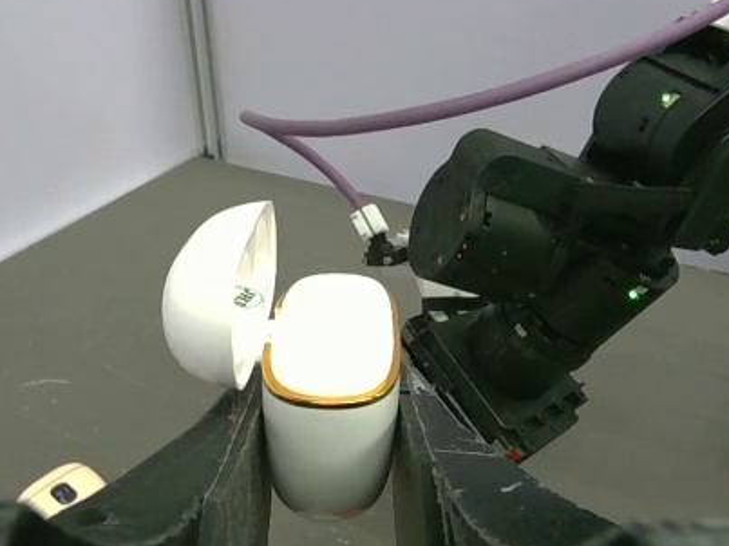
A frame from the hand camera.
Am I right that the surface at (x=429, y=476) is closer to the camera than the surface at (x=306, y=337), or not? Answer yes or no.

yes

Is the surface at (x=183, y=440) nearer the camera than the surface at (x=147, y=353) is? Answer yes or no.

yes

Next, the distance between the surface at (x=306, y=337) and the surface at (x=418, y=174).

0.771 metres

